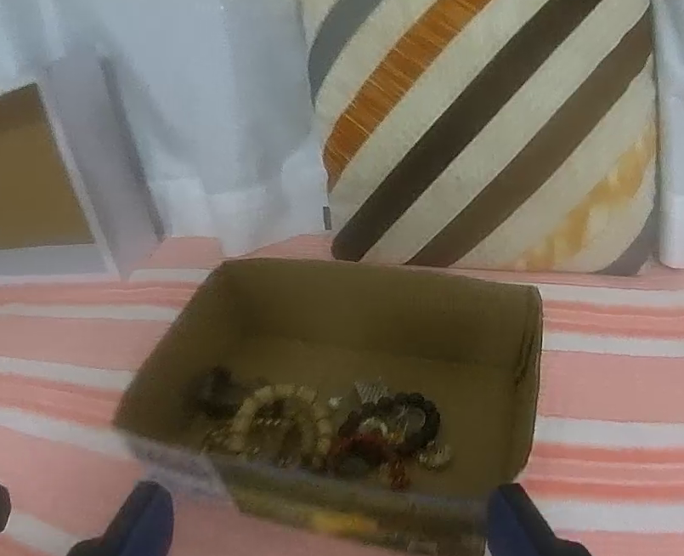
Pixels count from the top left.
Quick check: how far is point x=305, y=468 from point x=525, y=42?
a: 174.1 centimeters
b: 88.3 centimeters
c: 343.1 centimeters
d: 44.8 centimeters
d: 44.8 centimeters
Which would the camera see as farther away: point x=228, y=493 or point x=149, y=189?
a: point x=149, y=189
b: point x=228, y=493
a: point x=149, y=189
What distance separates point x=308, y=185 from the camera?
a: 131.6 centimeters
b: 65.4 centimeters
b: 65.4 centimeters
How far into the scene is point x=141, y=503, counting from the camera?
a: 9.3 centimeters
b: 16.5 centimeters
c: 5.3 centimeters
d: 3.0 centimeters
a: 9.3 centimeters
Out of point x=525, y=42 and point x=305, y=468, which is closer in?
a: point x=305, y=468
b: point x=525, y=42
a: point x=305, y=468
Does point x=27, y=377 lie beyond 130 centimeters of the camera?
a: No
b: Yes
a: No
